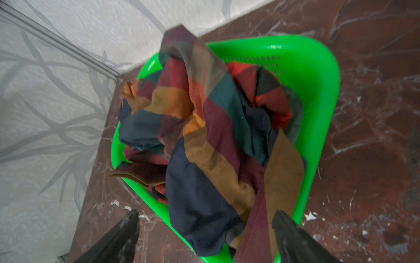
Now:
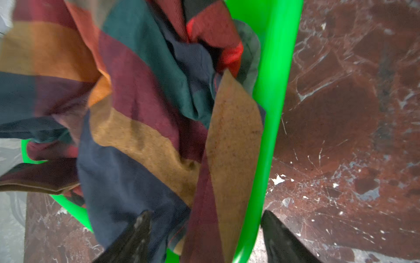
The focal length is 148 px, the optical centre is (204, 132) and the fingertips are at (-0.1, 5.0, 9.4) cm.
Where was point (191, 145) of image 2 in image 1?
[246, 173]
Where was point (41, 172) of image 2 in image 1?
[139, 170]
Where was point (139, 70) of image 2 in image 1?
[225, 122]
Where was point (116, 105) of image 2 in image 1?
[209, 140]
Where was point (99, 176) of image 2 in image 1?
[180, 181]
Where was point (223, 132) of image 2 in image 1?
[277, 170]
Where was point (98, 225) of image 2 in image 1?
[176, 214]
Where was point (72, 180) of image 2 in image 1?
[155, 179]
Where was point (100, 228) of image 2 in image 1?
[177, 216]
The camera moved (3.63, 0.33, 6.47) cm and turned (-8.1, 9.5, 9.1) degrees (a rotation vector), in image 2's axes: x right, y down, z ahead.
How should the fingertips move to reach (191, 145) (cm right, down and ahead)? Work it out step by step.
Same point in image 1: (246, 173)
Lens distortion: small
With the camera's turn undone = (246, 173) rotated by (8.1, -9.5, -9.1) degrees = (224, 145)
Parallax in x = 224 - 191 = 33 px
Pixels from centre = 224 - 204 = 20 px
Depth = (focal length × move right - pixels from centre × move ahead) / parallax = (148 × 3.63 - 20 × 6.47) / 33 = (537.24 - 129.4) / 33 = 407.84 / 33 = 12.4 cm
Right of the camera = (x - centre x) × depth / focal length = (191 - 204) × 12.4 / 148 = -1.1 cm
Down from the camera = (y - centre y) × depth / focal length = (145 - 132) × 12.4 / 148 = 1.1 cm
From the fingertips = (right, down, depth) - fingertips = (-1.1, 1.1, 12.4) - (-0.1, 5.0, 9.4) = (-1.0, -3.9, 3.0) cm
Between the fingers? no
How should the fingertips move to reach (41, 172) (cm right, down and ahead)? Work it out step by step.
Same point in image 1: (139, 170)
Lens distortion: small
With the camera's turn undone = (139, 170) rotated by (8.1, -9.5, -9.1) degrees = (116, 163)
Parallax in x = 116 - 41 = 75 px
Pixels from centre = 116 - 204 = -88 px
Depth = (focal length × move right - pixels from centre × move ahead) / parallax = (148 × 3.63 - (-88) × 6.47) / 75 = (537.24 - (-569.36)) / 75 = 1106.6 / 75 = 14.8 cm
Right of the camera ≈ -16.3 cm
Down from the camera ≈ 3.7 cm
From the fingertips = (right, down, depth) - fingertips = (-16.3, 3.7, 14.8) - (-0.1, 5.0, 9.4) = (-16.2, -1.3, 5.4) cm
Between the fingers? no
